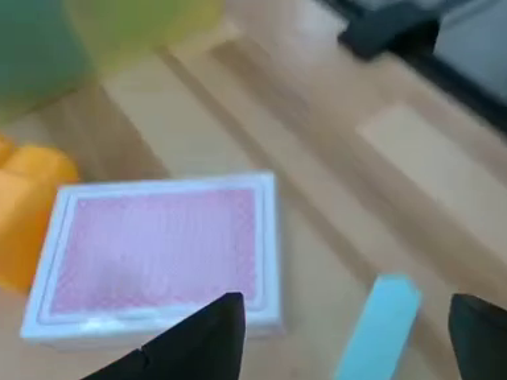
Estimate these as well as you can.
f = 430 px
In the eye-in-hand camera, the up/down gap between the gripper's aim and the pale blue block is 22 mm down.
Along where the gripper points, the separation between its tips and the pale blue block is 15 mm.
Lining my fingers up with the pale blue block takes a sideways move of 8 mm right.
